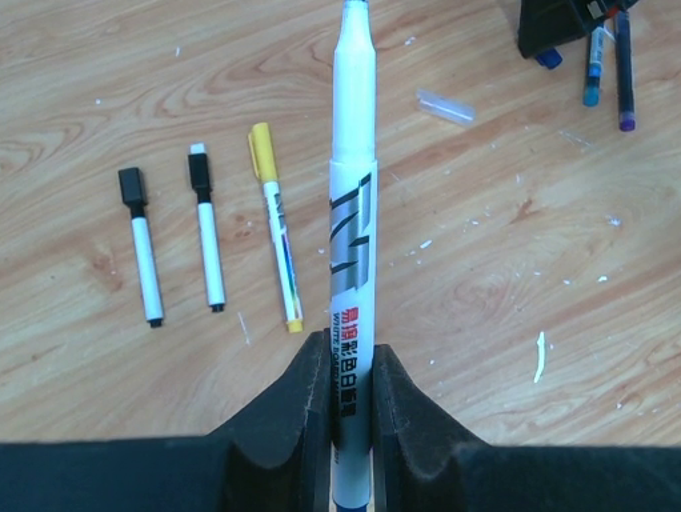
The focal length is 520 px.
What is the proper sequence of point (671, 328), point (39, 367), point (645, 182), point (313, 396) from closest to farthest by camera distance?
1. point (313, 396)
2. point (39, 367)
3. point (671, 328)
4. point (645, 182)

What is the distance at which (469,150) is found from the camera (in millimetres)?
368

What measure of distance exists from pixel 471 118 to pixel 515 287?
0.122 m

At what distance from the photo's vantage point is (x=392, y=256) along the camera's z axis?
349 millimetres

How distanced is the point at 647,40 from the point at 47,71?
0.437m

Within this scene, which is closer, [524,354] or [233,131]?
[524,354]

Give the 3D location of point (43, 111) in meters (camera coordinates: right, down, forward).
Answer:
(-0.201, -0.097, 0.360)

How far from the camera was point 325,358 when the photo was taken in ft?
0.404

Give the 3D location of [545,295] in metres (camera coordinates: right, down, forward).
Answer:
(0.139, 0.027, 0.348)

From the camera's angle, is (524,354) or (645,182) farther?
(645,182)

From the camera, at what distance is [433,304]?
34.3 cm

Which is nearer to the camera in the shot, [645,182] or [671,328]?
[671,328]

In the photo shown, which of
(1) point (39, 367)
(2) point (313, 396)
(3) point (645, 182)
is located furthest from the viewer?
(3) point (645, 182)

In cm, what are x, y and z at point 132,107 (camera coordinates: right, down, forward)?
(-14.2, -10.1, 36.4)

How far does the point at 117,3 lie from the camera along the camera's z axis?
380 millimetres

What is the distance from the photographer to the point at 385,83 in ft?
1.235

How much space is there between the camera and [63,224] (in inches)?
13.54

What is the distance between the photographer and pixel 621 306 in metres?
0.349

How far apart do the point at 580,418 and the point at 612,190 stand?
162 millimetres

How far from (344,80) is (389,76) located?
296mm

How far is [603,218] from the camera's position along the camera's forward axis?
1.188ft

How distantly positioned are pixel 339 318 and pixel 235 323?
231mm

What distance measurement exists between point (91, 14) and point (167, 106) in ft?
0.292
